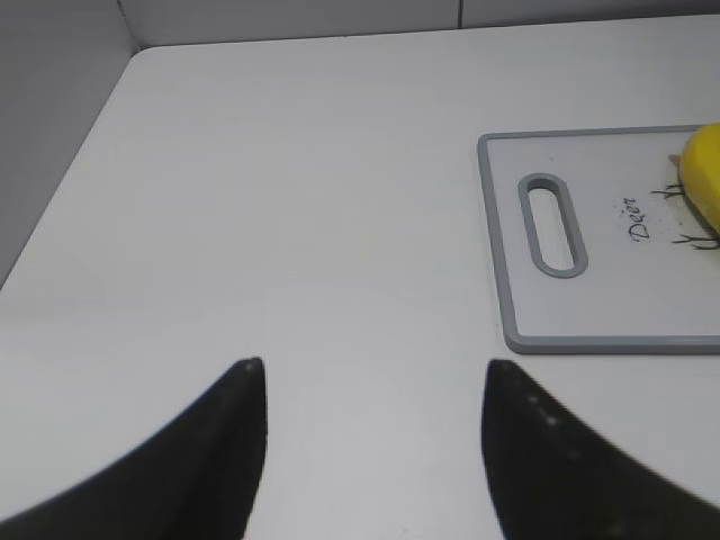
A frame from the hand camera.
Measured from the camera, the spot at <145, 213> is 19.3 in away.
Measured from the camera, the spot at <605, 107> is 21.0 in away.
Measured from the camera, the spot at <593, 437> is 3.4 in away.
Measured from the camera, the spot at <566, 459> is 3.1 in away.
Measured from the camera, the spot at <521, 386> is 4.0 in away.
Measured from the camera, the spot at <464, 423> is 13.5 in away.
